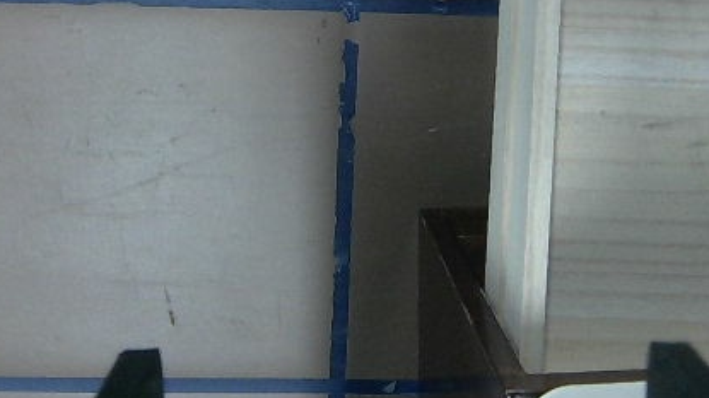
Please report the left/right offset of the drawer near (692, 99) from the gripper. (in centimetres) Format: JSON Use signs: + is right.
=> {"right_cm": 14.6}
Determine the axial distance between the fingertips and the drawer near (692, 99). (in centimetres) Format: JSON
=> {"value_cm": 20.2}
